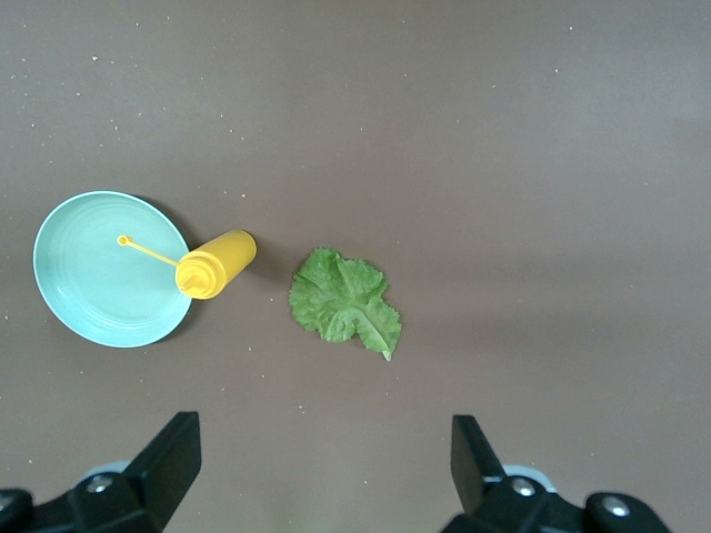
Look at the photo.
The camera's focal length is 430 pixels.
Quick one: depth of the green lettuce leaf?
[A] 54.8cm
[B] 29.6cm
A
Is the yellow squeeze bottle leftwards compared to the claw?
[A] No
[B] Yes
B
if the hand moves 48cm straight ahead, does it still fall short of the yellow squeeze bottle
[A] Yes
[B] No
B
